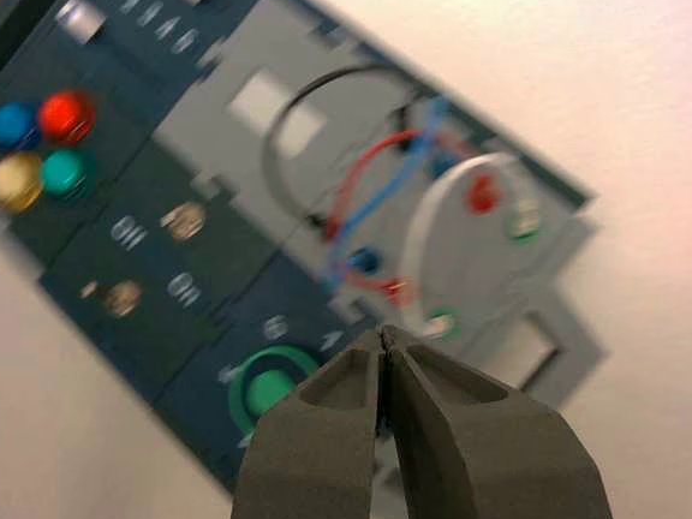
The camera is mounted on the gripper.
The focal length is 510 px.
camera to the spot at pixel (266, 111) distance pls
I need it in cm. Leave out the unit. 26.5
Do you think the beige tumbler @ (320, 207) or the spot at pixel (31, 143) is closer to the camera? beige tumbler not found
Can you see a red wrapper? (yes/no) no
